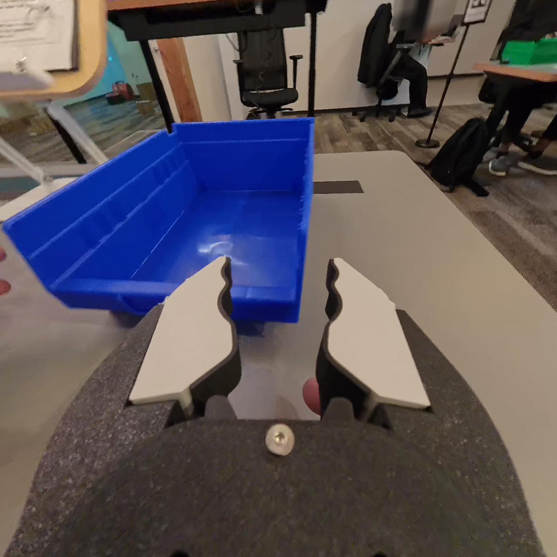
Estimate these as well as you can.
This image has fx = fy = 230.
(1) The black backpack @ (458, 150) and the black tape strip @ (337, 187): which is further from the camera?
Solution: The black backpack.
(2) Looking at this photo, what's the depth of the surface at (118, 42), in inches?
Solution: Around 162 inches.
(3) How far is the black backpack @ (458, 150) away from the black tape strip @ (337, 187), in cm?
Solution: Around 200 centimetres.
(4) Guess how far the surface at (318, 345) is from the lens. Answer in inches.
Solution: Around 8 inches.
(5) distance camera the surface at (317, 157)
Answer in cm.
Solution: Around 50 centimetres.
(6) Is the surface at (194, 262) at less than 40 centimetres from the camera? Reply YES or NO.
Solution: YES.
